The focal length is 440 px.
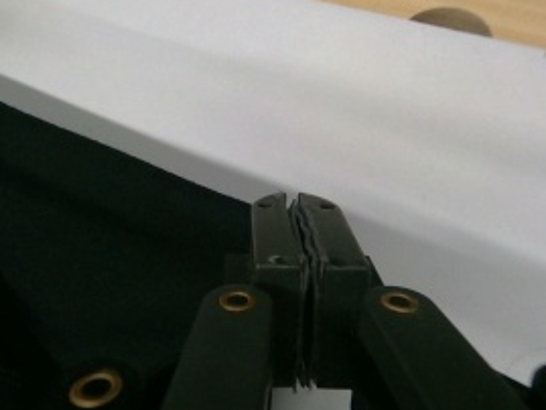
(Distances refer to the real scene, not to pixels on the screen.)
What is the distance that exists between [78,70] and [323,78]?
0.504ft

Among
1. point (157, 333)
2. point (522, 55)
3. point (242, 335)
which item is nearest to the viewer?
point (242, 335)

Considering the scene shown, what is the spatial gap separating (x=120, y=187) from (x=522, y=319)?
181 mm

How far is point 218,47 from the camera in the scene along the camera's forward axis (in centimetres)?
25.2

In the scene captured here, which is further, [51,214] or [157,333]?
[51,214]

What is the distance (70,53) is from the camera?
27.4cm

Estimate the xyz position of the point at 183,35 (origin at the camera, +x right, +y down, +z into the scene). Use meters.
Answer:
(-0.054, -0.103, 0.262)

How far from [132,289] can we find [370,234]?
10.9 centimetres

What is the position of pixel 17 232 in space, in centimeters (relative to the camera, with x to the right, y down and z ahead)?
(-13.3, 1.4, 22.1)

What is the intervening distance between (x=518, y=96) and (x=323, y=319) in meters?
0.178

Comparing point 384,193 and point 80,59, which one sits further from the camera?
point 80,59

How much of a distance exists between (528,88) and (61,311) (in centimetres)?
23.9

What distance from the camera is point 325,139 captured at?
21.5cm

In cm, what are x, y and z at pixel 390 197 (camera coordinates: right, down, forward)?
(5.1, -0.3, 19.7)

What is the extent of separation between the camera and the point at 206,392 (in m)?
0.053

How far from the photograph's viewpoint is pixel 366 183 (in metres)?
0.202

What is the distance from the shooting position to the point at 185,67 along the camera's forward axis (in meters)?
0.251

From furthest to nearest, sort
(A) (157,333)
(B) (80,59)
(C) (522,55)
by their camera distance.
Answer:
(B) (80,59) → (C) (522,55) → (A) (157,333)

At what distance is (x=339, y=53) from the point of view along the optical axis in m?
0.234

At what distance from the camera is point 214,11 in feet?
0.870

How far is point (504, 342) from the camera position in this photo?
167 millimetres

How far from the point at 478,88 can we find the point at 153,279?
0.175 meters
